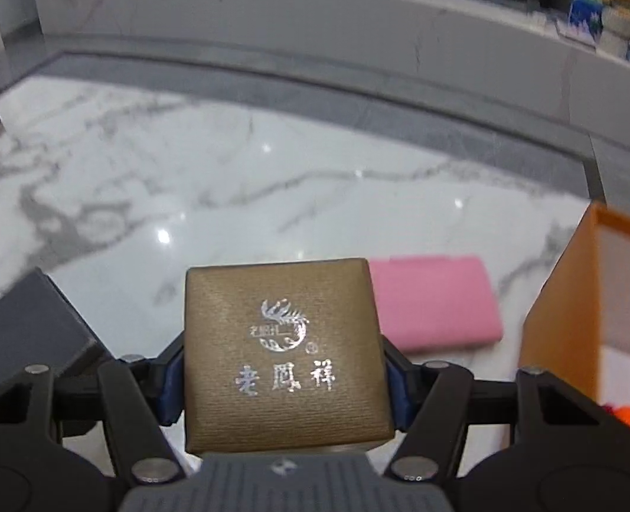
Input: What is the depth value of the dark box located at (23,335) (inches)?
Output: 6.3 in.
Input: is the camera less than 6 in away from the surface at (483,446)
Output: No.
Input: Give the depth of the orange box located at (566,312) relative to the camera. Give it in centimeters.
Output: 22.5 cm.
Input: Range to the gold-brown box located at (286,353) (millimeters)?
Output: 109 mm.
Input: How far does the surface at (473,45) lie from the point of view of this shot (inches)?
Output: 53.4 in.
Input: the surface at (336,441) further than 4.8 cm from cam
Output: Yes.
